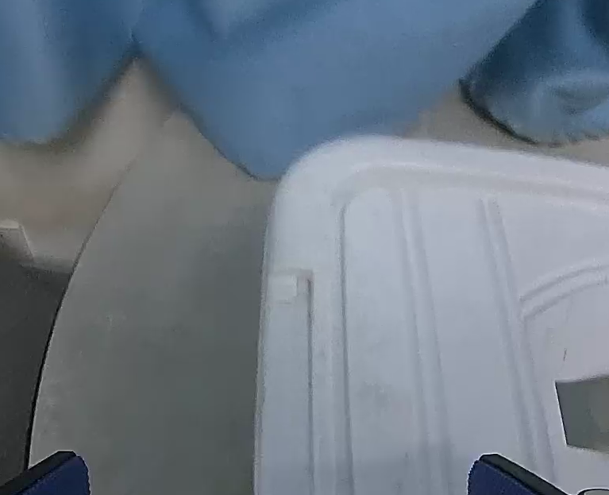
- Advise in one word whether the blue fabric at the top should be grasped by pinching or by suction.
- Pinching
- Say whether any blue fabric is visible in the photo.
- Yes, along the top.
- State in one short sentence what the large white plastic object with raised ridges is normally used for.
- It looks like a lid, which is used to cover a container.
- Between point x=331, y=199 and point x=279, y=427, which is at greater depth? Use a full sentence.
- Looking at point x=331, y=199 and point x=279, y=427, the one further back is point x=331, y=199.
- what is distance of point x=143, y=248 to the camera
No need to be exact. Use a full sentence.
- Point x=143, y=248 sits 17 inches from the camera.
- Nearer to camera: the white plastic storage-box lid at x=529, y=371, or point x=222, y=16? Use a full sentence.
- Between the white plastic storage-box lid at x=529, y=371 and point x=222, y=16, the one closer to the camera is the white plastic storage-box lid at x=529, y=371.
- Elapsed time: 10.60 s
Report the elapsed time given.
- 10.60 s
